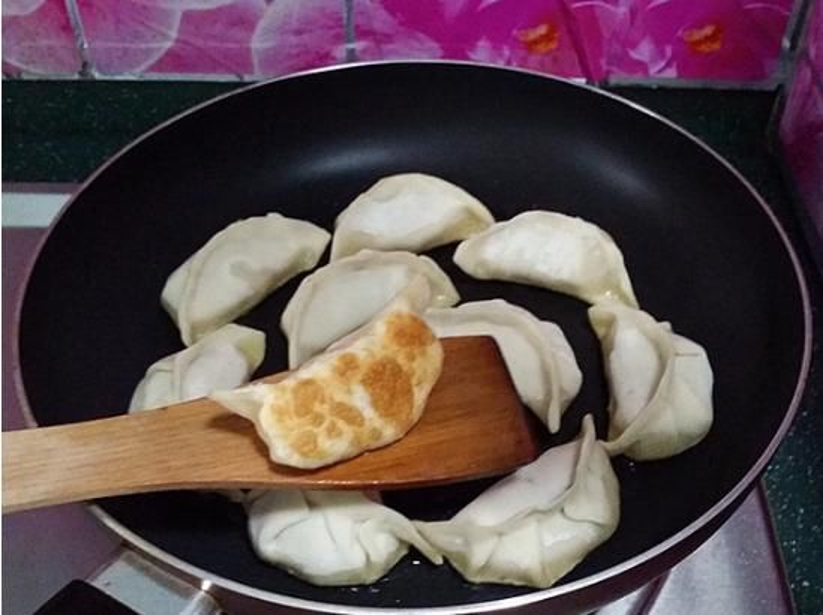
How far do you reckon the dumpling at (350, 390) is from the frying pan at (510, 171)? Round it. Approx. 19 cm
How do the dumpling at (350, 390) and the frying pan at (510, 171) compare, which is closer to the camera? The dumpling
